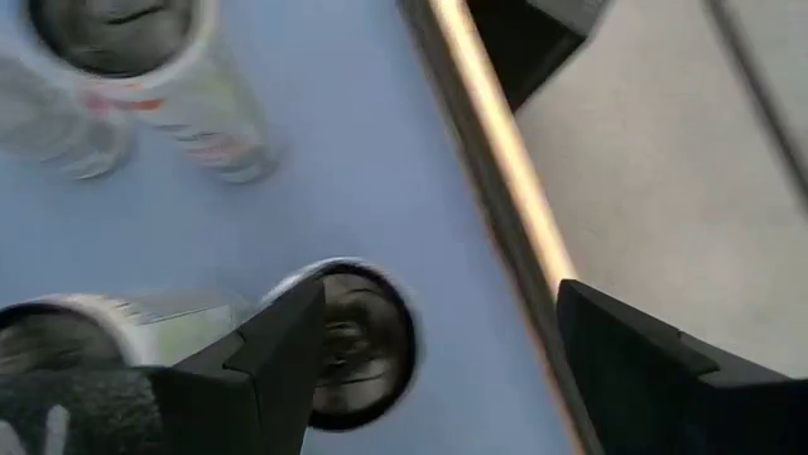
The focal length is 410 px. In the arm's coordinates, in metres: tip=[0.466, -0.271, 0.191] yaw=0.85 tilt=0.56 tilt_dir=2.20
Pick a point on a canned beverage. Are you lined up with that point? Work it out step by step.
Canned beverage: at (142, 49)
Where the gripper would land: (388, 302)
Gap right in the picture ≈ -0.097 m
Gap up in the picture ≈ 0.080 m
Picture right, in the arm's axes = (cos(yaw), sin(yaw)) = (cos(0.85), sin(0.85)) = (0.660, 0.751)
Picture up, in the arm's axes = (-sin(yaw), cos(yaw)) = (-0.751, 0.660)
Move = gap right * picture right + gap up * picture up = -0.097 * (0.660, 0.751) + 0.080 * (-0.751, 0.660) = (-0.124, -0.020) m
New position = tip + move = (0.466, -0.271) + (-0.124, -0.020) = (0.342, -0.291) m
Distance to move = sqrt((-0.124)^2 + (-0.020)^2) = 0.126 m
Lined up (within 0.02 m)? 0.126 >= 0.02, so no
